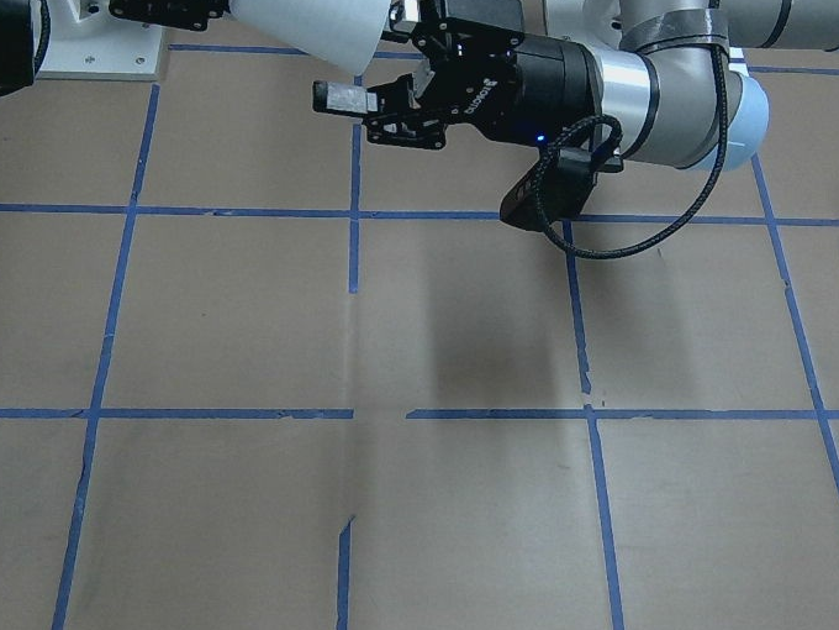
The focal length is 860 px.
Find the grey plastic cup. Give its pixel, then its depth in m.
(336, 11), 0.493 m
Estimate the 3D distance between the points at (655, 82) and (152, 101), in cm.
66.3
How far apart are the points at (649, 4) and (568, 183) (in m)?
0.186
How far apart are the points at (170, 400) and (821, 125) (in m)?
0.836
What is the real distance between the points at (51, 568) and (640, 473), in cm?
55.2
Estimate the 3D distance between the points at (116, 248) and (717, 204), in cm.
68.1
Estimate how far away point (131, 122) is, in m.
1.025
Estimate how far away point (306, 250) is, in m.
0.945
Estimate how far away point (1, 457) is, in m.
0.813
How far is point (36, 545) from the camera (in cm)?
77.5
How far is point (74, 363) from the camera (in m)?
0.862
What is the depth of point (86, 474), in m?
0.805
